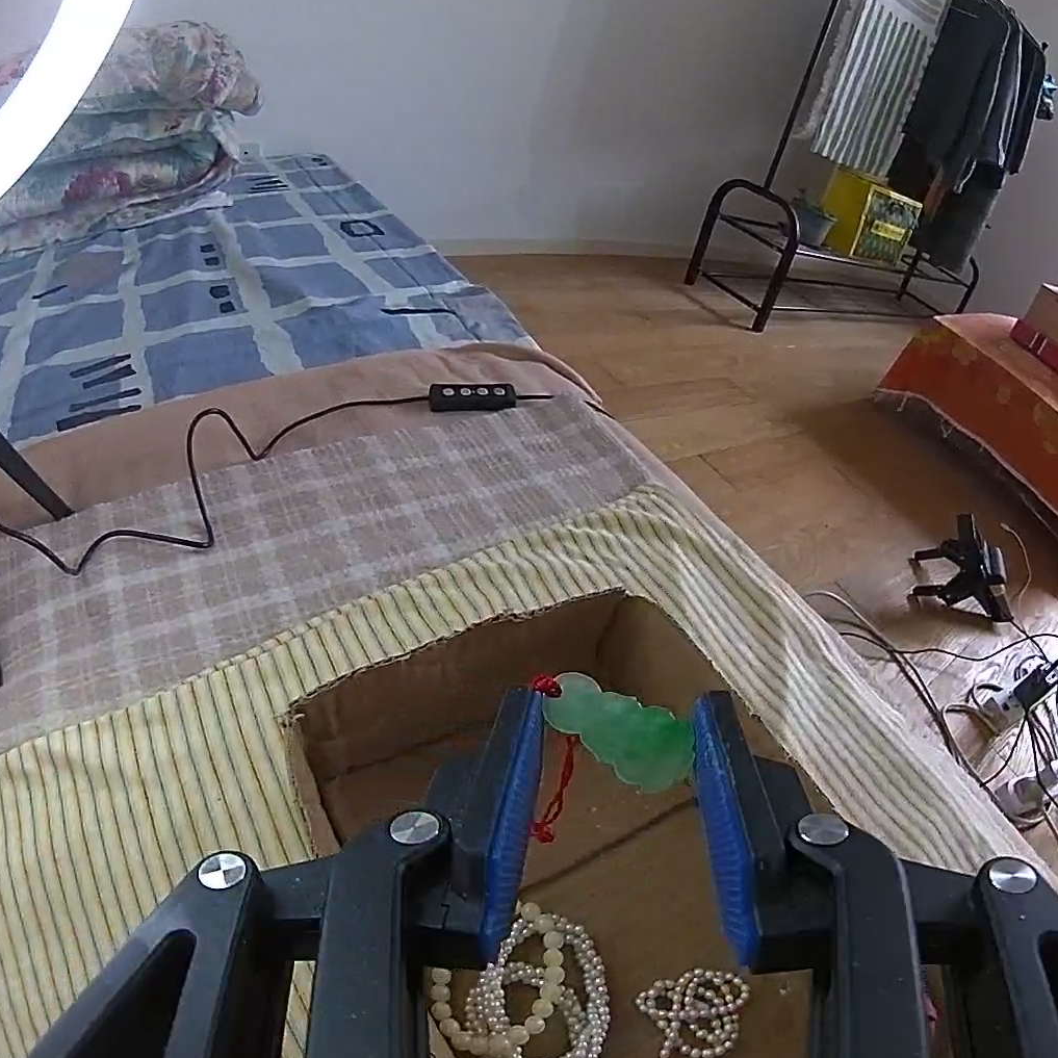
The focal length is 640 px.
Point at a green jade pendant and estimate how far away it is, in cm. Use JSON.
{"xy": [619, 739], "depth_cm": 11.8}
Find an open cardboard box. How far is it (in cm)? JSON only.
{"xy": [362, 721], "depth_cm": 23.6}
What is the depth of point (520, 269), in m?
1.607
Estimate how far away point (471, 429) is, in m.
0.455
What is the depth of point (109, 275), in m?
0.559
